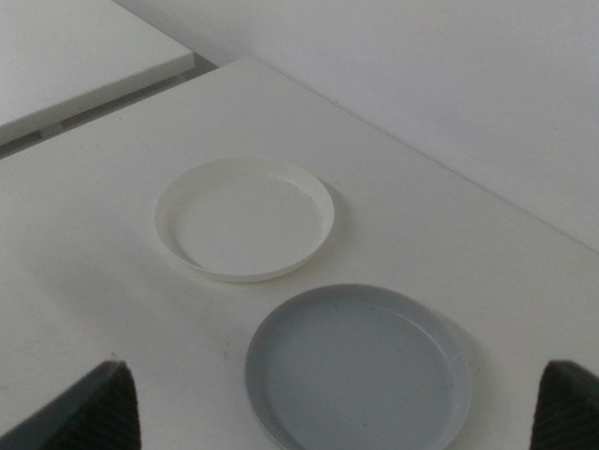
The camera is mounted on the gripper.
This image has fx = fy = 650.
The range from the camera to pixel (479, 364) is 560 mm.
The 3D distance between pixel (2, 269) and pixel (321, 40) comes to 460 mm.
Measured point to point, pixel (479, 364) and pixel (242, 40) are 586 mm apart.
From where the picture was taken, pixel (2, 269) is about 613 mm away.
From the viewpoint of this photo, pixel (242, 40) is 935 mm away.
A straight line from pixel (532, 230) to pixel (219, 130) would be 381 mm long.
The distance between the lens and pixel (219, 130) is 797 mm.
The camera depth at pixel (321, 40) is 819 mm.
